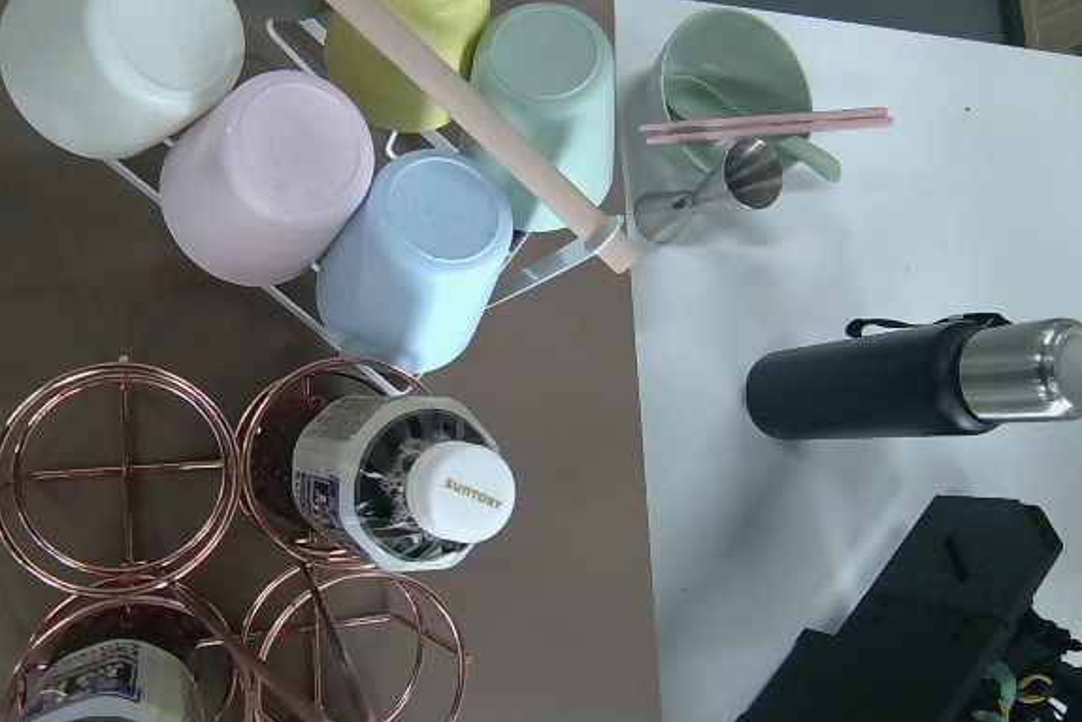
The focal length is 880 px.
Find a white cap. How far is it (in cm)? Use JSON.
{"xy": [425, 483], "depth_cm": 26.5}
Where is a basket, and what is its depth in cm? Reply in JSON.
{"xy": [112, 472], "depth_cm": 42.8}
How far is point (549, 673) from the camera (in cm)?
50.1
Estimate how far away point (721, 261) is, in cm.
68.9
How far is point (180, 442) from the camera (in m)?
0.44
